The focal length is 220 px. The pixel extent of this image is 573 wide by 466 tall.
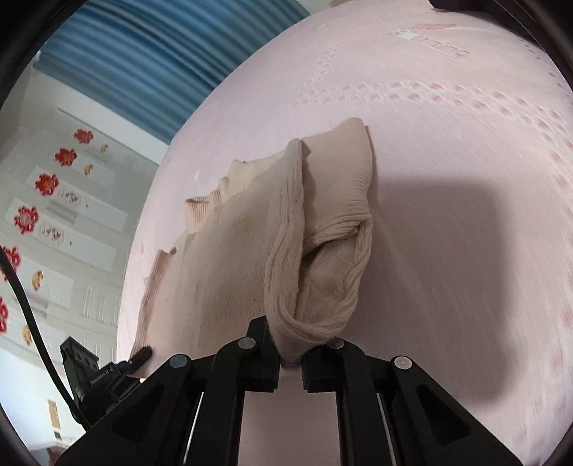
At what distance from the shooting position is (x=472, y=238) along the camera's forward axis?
0.334 feet

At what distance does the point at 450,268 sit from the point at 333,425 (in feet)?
0.418

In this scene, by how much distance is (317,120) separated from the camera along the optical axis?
24.7cm

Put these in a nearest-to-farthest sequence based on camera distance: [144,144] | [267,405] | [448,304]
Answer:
[448,304], [267,405], [144,144]

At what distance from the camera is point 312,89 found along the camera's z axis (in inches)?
11.48

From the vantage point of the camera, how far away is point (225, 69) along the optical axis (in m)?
1.400

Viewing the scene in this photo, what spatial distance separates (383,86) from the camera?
19.5cm

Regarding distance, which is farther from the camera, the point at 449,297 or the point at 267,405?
the point at 267,405

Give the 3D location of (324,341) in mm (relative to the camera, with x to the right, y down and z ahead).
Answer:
(14, 39, 81)

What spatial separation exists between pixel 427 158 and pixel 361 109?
0.110m

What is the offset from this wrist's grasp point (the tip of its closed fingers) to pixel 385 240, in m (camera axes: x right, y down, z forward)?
(0.064, -0.039, 0.014)

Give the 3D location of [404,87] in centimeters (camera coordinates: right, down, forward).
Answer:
(12.5, -17.2, 17.5)

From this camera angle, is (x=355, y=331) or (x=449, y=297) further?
(x=355, y=331)

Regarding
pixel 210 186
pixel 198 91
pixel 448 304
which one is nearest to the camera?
pixel 448 304

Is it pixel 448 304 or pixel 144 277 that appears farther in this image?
pixel 144 277

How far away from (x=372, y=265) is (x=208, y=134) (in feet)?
2.074

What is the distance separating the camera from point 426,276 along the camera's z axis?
0.380ft

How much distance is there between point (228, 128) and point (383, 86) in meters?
0.387

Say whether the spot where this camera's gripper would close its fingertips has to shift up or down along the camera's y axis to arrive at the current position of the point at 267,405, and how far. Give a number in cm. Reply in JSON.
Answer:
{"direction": "down", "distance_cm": 9.8}

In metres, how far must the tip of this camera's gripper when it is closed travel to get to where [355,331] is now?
0.046

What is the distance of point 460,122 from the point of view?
125mm

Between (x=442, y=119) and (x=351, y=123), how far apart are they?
0.311ft

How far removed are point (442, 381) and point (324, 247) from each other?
111 mm

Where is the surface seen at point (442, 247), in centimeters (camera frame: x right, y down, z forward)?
(9.5, 0.2, 11.4)

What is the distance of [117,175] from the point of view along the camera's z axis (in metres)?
1.608

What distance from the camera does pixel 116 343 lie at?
1055 millimetres

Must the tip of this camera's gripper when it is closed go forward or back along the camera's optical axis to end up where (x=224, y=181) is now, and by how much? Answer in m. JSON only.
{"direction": "forward", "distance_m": 0.163}
